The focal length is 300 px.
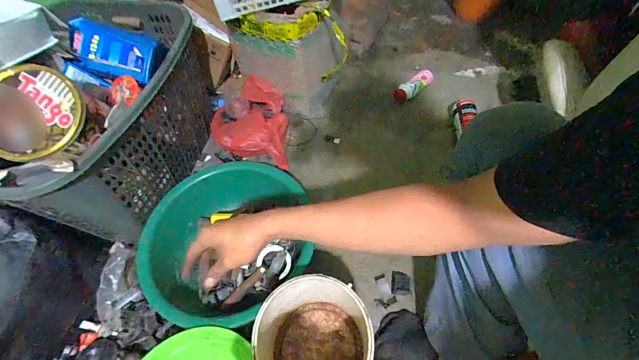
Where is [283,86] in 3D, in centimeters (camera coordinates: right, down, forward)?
(-10.1, -26.1, 85.1)

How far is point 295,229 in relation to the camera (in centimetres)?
39.4

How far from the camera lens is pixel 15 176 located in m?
0.47

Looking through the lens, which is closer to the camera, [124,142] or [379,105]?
[124,142]

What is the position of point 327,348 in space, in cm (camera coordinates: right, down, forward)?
(1.7, 32.9, 59.6)

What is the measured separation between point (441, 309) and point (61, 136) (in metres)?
0.68

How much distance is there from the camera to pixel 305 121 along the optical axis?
0.93 metres

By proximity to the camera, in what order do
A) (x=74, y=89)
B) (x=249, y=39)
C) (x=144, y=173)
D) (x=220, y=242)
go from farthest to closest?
(x=249, y=39)
(x=144, y=173)
(x=74, y=89)
(x=220, y=242)

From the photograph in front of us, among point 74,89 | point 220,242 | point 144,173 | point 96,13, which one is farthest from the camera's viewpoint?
point 96,13

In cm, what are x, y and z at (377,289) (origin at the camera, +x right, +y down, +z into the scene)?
(12.4, 23.4, 65.0)

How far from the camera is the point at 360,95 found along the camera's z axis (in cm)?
96.8

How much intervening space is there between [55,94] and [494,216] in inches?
24.62

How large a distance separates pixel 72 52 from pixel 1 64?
0.13m

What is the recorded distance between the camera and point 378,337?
0.59 metres

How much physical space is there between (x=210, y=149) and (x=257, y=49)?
30.8 cm

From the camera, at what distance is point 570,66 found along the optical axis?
0.67 m

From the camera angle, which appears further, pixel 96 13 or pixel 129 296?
pixel 96 13

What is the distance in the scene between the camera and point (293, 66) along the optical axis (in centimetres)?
79.9

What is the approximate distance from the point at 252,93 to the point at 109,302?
24.61 inches

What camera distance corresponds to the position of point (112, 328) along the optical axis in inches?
23.42

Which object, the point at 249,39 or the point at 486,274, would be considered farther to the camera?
the point at 249,39

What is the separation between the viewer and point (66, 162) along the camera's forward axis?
1.526 ft

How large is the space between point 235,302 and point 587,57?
915 millimetres
